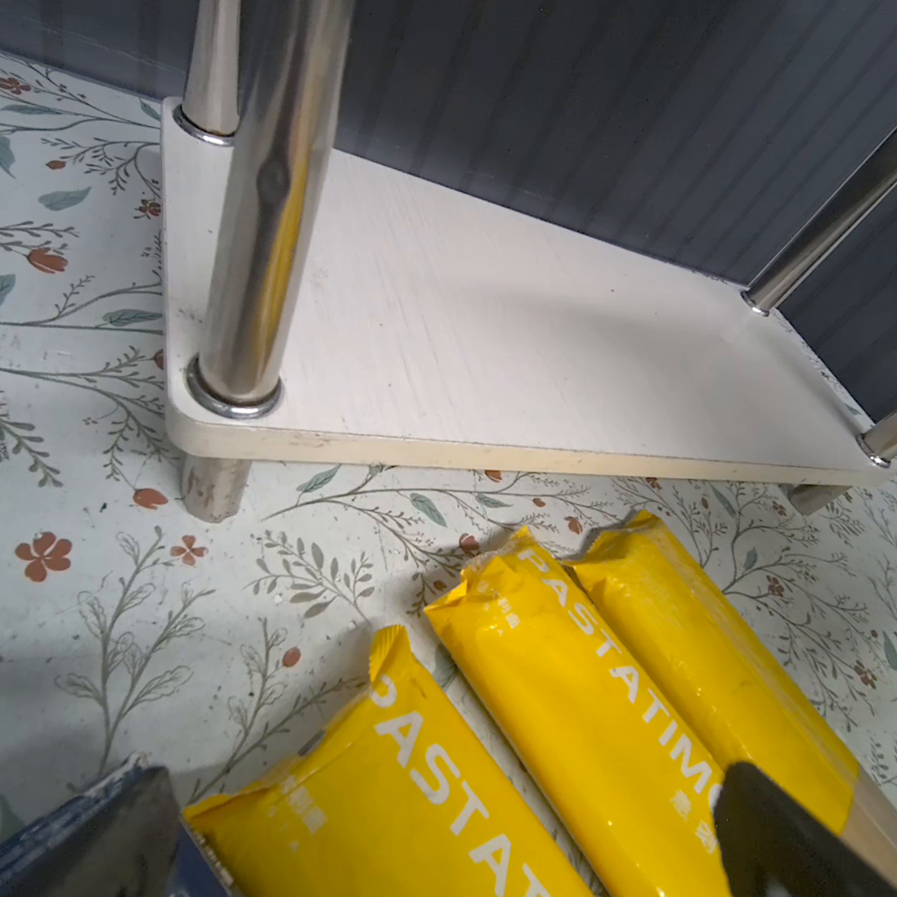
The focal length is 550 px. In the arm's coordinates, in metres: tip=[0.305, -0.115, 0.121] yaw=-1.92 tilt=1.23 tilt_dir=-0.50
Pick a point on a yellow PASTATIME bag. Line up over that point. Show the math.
Yellow PASTATIME bag: at (622, 769)
Spot straight below the gripper: (315, 885)
Gap right in the image ~ 0.112 m
Gap up in the image ~ 0.040 m
Image right, in the arm's axes = (cos(yaw), sin(yaw)) = (cos(-1.92), sin(-1.92)) = (-0.342, -0.940)
Image up, in the arm's axes = (-sin(yaw), cos(yaw)) = (0.940, -0.342)
Move = gap right * image right + gap up * image up = 0.112 * (-0.342, -0.940) + 0.040 * (0.940, -0.342) = (-0.001, -0.119) m
Goal = tip + move = (0.305, -0.115) + (-0.001, -0.119) = (0.304, -0.234) m
Distance to move = sqrt((-0.001)**2 + (-0.119)**2) = 0.119 m
Lined up before moving (within 0.02 m)? 0.119 >= 0.02, so no
